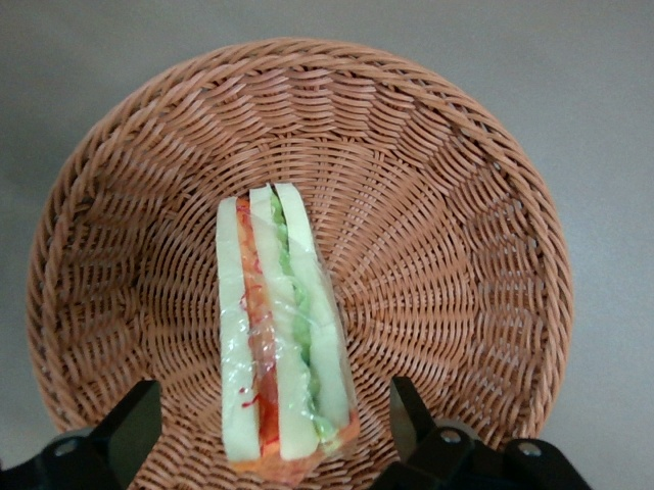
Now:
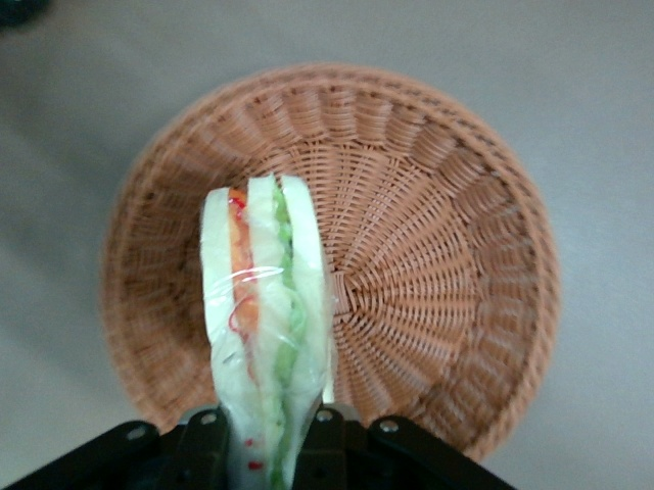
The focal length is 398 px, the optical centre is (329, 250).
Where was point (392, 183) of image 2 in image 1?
[377, 180]
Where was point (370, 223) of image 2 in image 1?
[353, 226]
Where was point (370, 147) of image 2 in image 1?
[350, 139]
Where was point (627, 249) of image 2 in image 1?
[635, 248]
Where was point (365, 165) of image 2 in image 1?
[345, 160]
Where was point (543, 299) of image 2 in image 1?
[554, 308]
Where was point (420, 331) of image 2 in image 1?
[413, 347]
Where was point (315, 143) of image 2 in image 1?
[286, 135]
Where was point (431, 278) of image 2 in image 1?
[424, 287]
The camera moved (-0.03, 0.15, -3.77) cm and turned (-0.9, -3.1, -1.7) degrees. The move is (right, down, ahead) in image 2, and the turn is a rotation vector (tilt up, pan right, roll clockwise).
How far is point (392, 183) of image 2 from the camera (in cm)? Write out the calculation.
Same point in image 1: (377, 180)
Lens distortion: small
Corrected for the turn = (377, 180) rotated by (0.9, 3.1, 1.7) degrees = (401, 175)
Parallax in x = 401 - 392 = 9 px, too small to triangulate
Depth by eye: about 27.7 cm
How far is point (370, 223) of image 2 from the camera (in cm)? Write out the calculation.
Same point in image 1: (353, 226)
Lens distortion: small
Corrected for the turn = (353, 226) rotated by (0.9, 3.1, 1.7) degrees = (376, 221)
Parallax in x = 376 - 370 = 6 px, too small to triangulate
Depth by eye: about 28.3 cm
